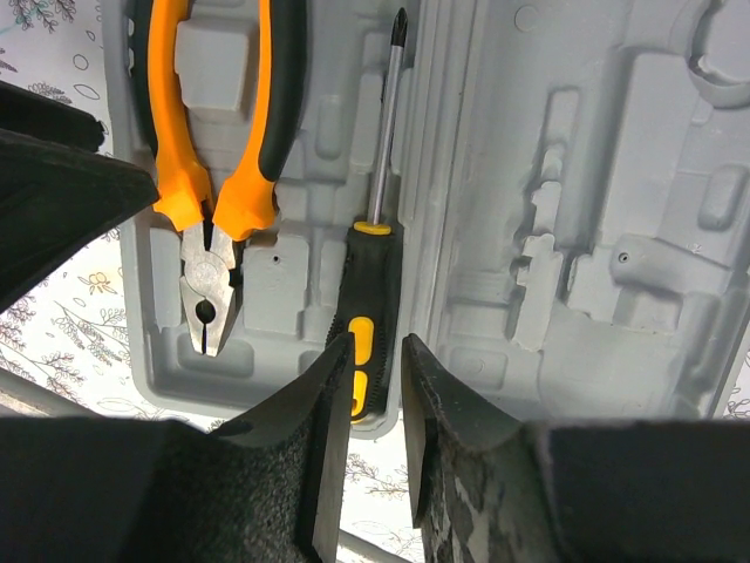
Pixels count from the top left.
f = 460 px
For the black-and-yellow screwdriver located at (x=370, y=278) to end up at the pliers located at (x=215, y=228), does it shift right or left?

left

Moving the black-and-yellow screwdriver located at (x=370, y=278) toward the shallow grey plastic tray located at (x=571, y=151): is that a move to the left or to the right in this view?

right

The black-and-yellow screwdriver located at (x=370, y=278) doesn't move. Which direction in the frame, up or down, does the shallow grey plastic tray located at (x=571, y=151) have to travel to reach it?

down

